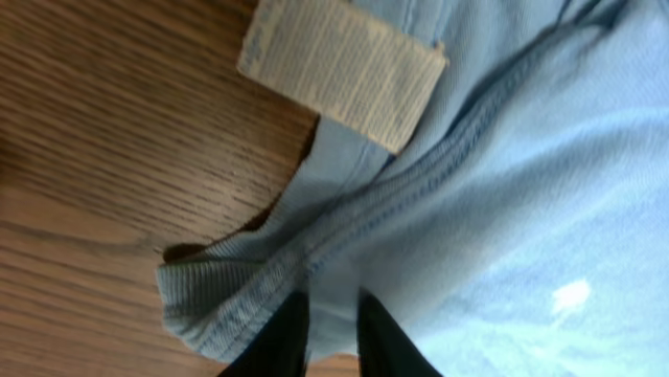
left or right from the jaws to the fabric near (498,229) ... right
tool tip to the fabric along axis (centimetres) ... 1.5
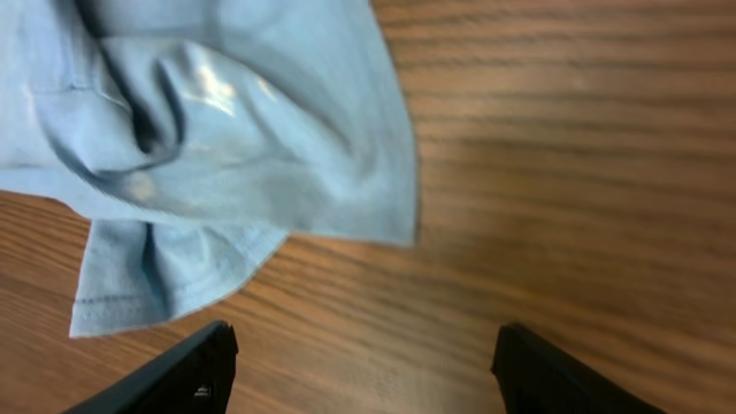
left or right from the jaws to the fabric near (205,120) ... left
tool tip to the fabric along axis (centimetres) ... 9.8
